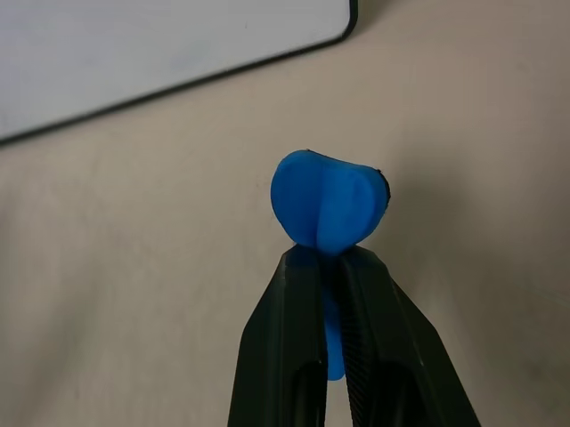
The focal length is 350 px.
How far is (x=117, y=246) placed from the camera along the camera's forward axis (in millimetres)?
174

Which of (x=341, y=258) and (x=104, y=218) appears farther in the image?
(x=104, y=218)

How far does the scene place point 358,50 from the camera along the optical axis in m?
0.175

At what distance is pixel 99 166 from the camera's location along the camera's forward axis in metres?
0.190

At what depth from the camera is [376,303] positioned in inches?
2.74

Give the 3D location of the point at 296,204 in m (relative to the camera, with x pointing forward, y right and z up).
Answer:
(0.090, 0.004, 0.002)

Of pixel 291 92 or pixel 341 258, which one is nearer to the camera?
pixel 341 258

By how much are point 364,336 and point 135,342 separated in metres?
0.129

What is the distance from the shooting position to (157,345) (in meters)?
0.157

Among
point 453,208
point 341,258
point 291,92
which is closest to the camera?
point 341,258

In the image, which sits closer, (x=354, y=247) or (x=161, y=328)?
(x=354, y=247)

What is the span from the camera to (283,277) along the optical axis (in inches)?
2.96

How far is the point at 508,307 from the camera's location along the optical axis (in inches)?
5.01

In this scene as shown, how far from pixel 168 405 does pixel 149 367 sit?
0.018 meters

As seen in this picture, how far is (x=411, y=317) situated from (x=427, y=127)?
0.365 ft

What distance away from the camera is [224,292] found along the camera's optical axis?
15.7 cm

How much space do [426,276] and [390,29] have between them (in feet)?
0.405

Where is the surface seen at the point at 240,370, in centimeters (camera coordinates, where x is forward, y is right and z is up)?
(6.1, -0.7, -2.7)

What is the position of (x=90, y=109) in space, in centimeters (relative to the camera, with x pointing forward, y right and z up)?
(18.9, -10.3, 5.6)

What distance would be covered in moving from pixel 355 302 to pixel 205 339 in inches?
4.04

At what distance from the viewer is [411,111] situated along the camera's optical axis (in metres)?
0.159

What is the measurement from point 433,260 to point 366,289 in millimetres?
78

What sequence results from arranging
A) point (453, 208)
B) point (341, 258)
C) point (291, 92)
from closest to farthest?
point (341, 258) < point (453, 208) < point (291, 92)
